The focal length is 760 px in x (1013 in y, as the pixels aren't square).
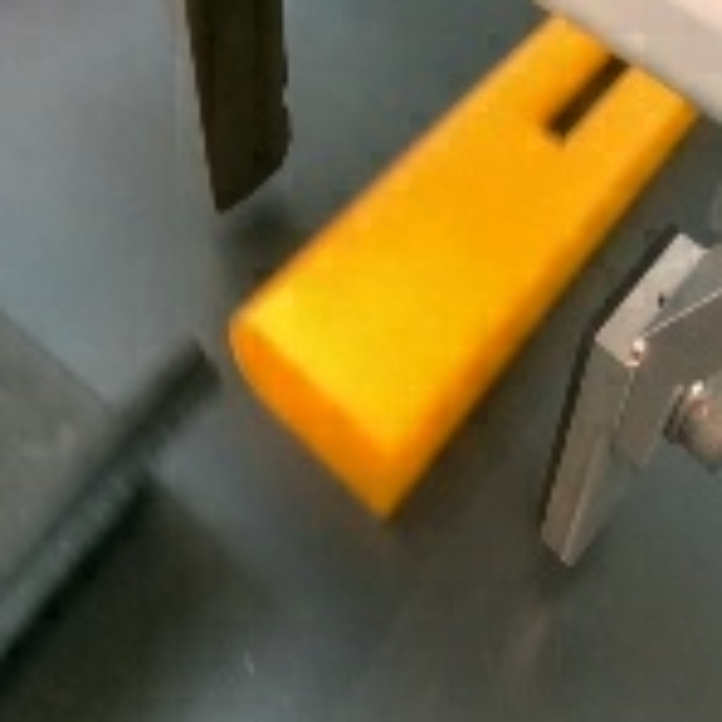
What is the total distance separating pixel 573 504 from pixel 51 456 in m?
0.090

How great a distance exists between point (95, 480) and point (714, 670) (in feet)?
0.331

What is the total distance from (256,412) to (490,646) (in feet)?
0.182

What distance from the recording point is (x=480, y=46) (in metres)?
0.214

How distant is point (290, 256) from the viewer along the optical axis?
0.170m

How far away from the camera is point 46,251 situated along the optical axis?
6.58 inches

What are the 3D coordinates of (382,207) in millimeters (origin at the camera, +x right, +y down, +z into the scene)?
(4, -23, 155)

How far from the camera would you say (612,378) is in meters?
0.112

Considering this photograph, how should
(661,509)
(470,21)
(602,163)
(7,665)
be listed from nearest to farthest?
(7,665)
(661,509)
(602,163)
(470,21)

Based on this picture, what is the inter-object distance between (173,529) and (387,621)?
0.131 ft

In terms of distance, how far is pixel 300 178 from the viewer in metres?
0.183

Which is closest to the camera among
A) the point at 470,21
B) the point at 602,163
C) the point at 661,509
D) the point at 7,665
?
the point at 7,665

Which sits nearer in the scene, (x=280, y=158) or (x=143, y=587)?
(x=143, y=587)

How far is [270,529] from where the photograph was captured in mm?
134

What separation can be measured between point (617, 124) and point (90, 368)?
0.120 meters

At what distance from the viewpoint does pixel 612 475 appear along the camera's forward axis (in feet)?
0.407

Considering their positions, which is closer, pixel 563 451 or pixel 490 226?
pixel 563 451

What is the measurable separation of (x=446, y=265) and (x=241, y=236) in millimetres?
50

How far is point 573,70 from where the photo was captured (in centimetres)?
19.1

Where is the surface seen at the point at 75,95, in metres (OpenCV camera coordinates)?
(-0.072, -0.050, 0.196)

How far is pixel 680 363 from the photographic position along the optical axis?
0.344 feet

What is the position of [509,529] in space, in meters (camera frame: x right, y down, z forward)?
(0.027, 0.023, 0.136)

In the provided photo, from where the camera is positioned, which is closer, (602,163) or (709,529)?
(709,529)
